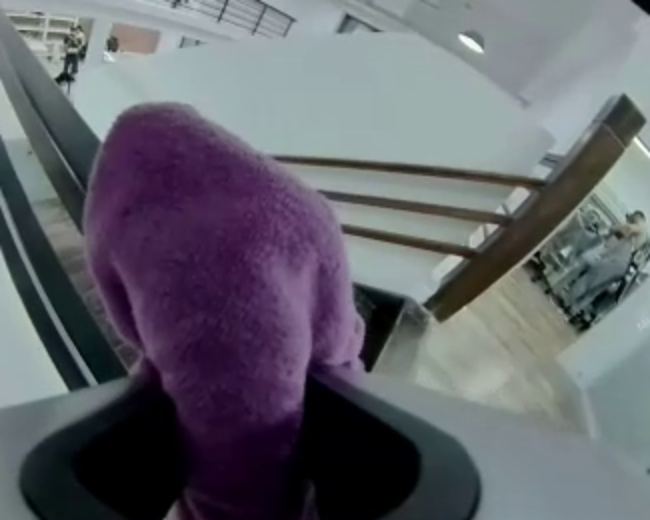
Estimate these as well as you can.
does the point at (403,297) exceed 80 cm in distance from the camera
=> Yes.
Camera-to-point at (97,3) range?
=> The scene depth at the point at (97,3) is 270 cm.
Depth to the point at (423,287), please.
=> The depth of the point at (423,287) is 154 cm.
